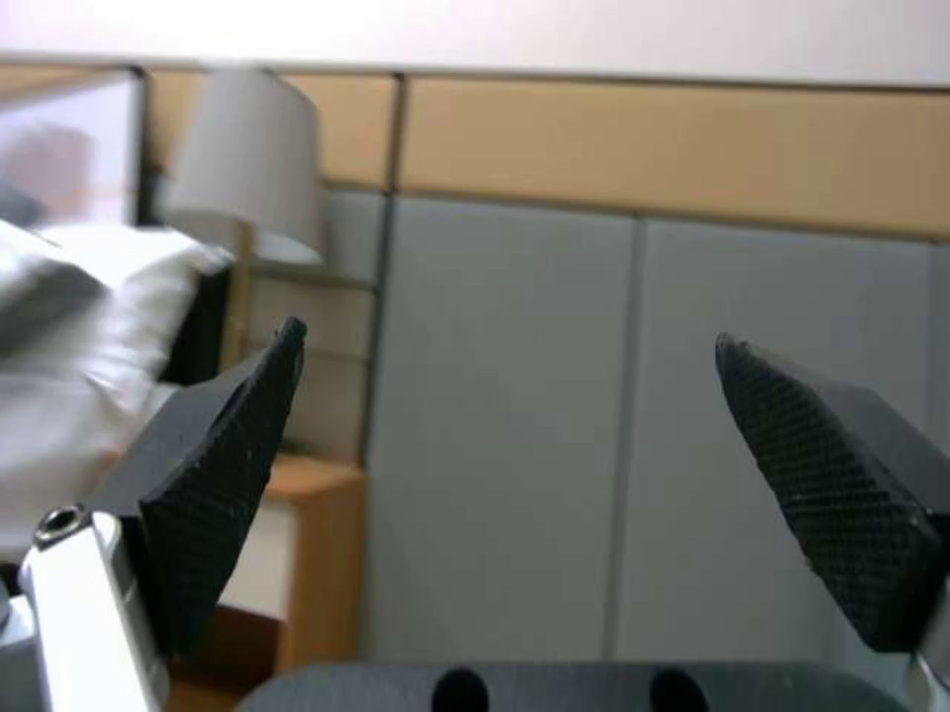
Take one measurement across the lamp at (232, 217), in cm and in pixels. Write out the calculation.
Physical span ≈ 29.6 cm
Edge pixels: (167, 221), (319, 213)
Span in the image = √((319 − 167)² + (221 − 213)²) = 152 px
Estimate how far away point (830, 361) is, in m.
0.893
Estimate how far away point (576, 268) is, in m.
0.994
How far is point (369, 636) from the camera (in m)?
1.045
